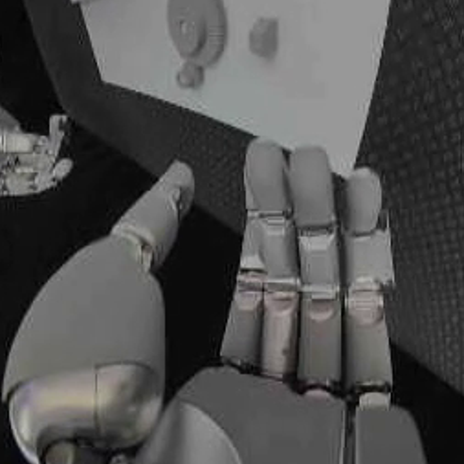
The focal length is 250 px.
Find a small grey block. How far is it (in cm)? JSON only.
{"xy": [265, 33], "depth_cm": 13.8}
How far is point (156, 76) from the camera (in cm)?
26.7
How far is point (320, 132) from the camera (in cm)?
17.6
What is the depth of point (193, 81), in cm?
21.5
